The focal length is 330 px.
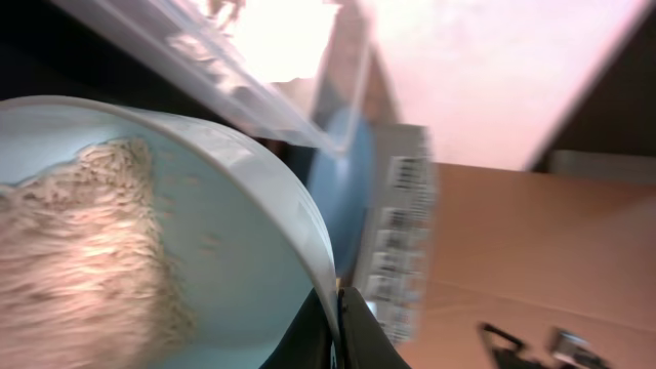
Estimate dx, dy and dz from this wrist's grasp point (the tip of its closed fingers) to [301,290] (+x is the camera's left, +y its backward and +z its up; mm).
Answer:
(11, -36, -8)

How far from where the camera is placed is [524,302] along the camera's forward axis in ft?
3.285

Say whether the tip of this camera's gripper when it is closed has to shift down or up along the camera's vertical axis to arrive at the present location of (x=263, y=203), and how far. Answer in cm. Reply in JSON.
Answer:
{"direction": "up", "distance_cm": 2.9}

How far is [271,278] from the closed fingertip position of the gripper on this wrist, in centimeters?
4.7

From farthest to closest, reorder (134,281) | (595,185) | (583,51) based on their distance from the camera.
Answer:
(595,185) > (583,51) > (134,281)

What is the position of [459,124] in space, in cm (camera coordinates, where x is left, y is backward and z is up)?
(-33.0, -85.1, 15.6)

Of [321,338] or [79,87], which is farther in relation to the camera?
[79,87]

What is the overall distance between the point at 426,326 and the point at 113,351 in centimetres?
109.6

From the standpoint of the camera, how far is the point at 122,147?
4.81 inches

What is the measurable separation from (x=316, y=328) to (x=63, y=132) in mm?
102

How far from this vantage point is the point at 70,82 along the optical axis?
0.155 m

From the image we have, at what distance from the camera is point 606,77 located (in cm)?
55.3

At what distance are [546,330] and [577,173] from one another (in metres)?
0.484

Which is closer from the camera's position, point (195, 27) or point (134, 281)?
point (195, 27)

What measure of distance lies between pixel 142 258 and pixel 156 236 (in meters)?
0.010

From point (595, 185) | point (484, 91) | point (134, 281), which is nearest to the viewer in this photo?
point (134, 281)

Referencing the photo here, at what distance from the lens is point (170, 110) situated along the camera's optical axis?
0.621ft

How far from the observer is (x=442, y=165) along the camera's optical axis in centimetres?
118.9

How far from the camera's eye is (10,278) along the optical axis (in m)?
0.113

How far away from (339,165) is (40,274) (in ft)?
1.231

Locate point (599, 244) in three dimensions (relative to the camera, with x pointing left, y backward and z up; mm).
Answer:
(-793, -973, -174)

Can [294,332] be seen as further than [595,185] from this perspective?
No

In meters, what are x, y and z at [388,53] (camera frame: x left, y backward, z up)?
(-0.107, -0.614, 0.243)

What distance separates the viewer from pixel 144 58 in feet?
0.522

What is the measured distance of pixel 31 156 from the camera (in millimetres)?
107

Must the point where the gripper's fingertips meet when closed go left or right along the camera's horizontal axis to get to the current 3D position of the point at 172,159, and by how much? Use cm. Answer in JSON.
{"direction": "left", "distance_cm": 5.9}

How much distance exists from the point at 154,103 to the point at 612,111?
0.812 m
